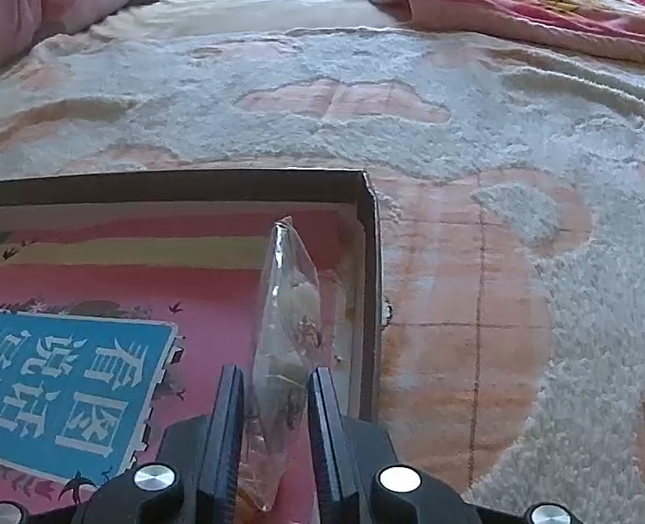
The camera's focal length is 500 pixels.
Give the depth of the spot at pixel (286, 331) relative to the camera. I need it in centimeters. Just the number. -> 12.4
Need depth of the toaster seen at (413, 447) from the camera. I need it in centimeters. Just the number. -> not found
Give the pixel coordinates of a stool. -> not visible
Figure out whether the spot at pixel (43, 156) or the tray seen at (150, 182) is nearer the camera. -> tray seen at (150, 182)
